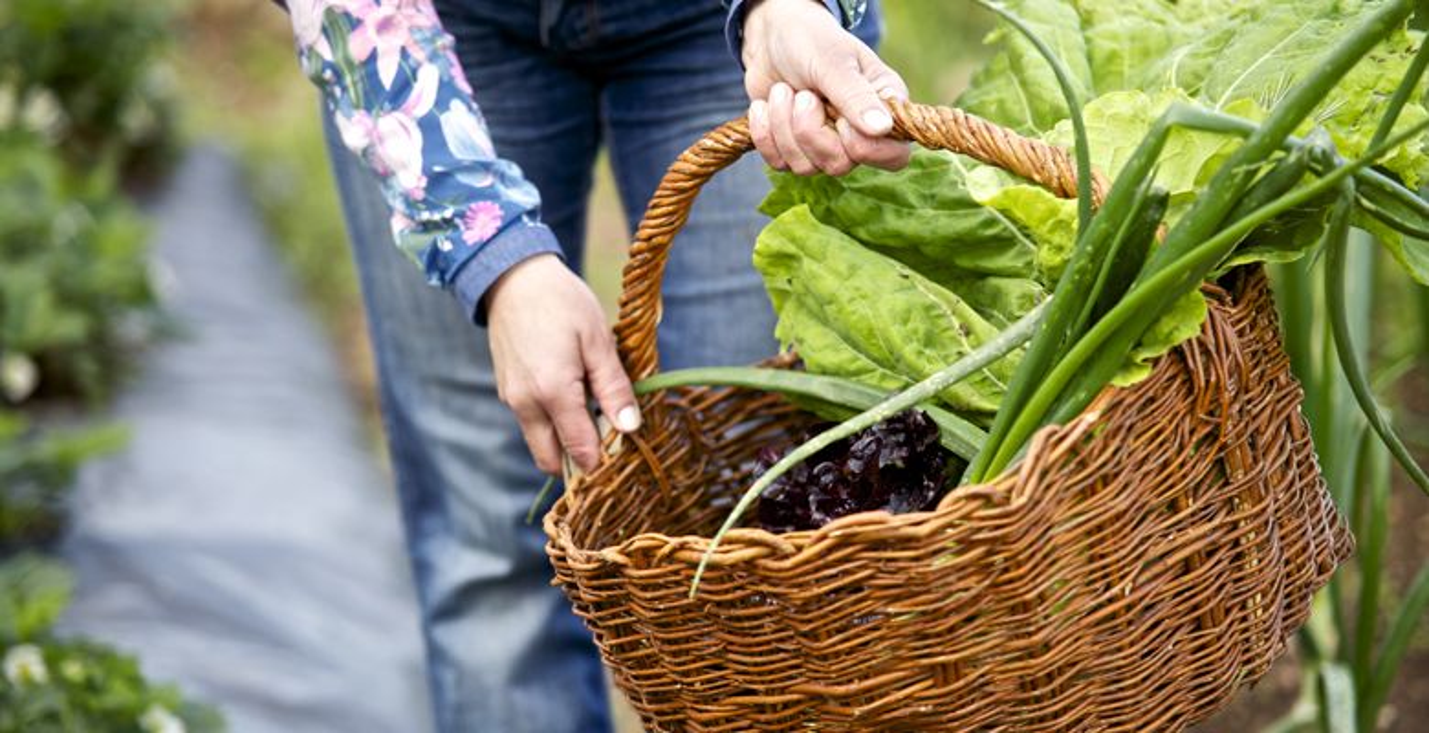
Question: How far does the basket handle lie from the point of view of this shot? Round it. Say it as you would aloud.
Answer: Five feet

Question: distance camera the basket rim
Round it. Say it as you would aloud.
Answer: Four feet

